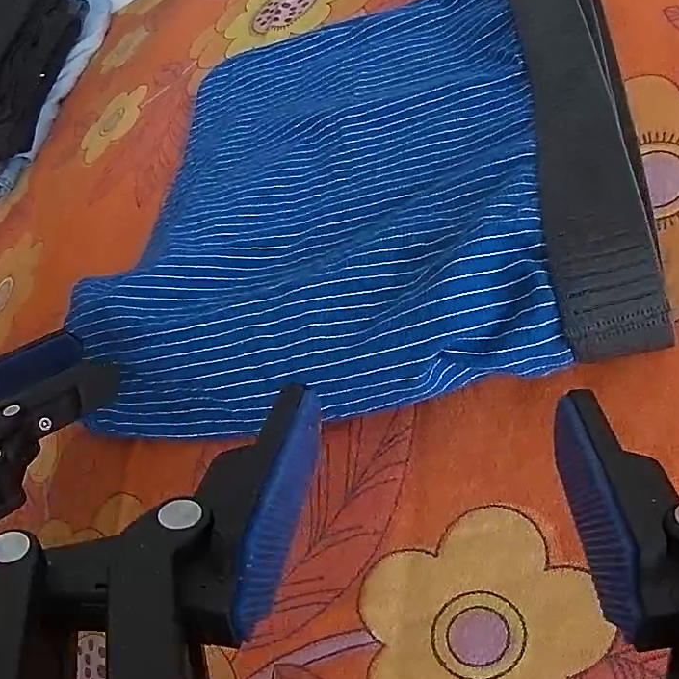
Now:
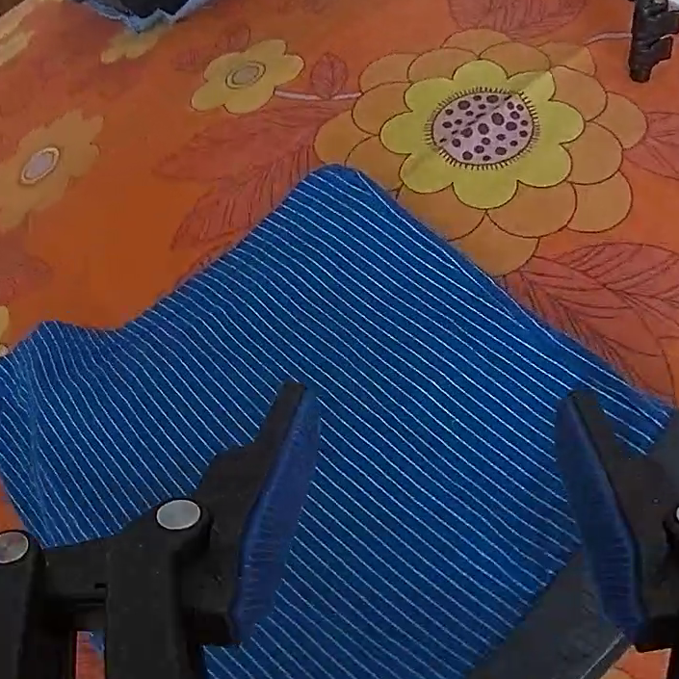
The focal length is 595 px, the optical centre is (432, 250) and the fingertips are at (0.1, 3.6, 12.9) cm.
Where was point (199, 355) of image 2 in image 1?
[208, 198]
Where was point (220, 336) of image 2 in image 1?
[213, 180]
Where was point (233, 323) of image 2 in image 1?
[215, 168]
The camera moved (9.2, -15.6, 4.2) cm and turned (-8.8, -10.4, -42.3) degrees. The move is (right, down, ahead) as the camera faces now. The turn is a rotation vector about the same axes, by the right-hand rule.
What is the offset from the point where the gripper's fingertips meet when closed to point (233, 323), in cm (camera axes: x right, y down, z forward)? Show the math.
Same point in image 1: (215, 168)
Lens distortion: small
Without the rotation = (215, 168) rotated by (8.8, 10.4, 42.3) degrees = (458, -6)
Shift in y = -6 - 323 = -329 px
Pixels from centre = -6 - 250 = -256 px
Depth = (focal length * move down - pixels from centre * move ahead) / shift = (595 * (-15.6) - (-256) * 4.2) / (-329) = (-9282 - (-1075.2)) / (-329) = -8206.8 / (-329) = 24.9 cm
Right of the camera: about -8.7 cm
Down from the camera: about 3.2 cm
From the fingertips = (right, down, depth) - fingertips = (-8.7, 3.2, 24.9) - (0.1, 3.6, 12.9) = (-8.8, -0.4, 12.0) cm
Is that point where the fingertips would close? no
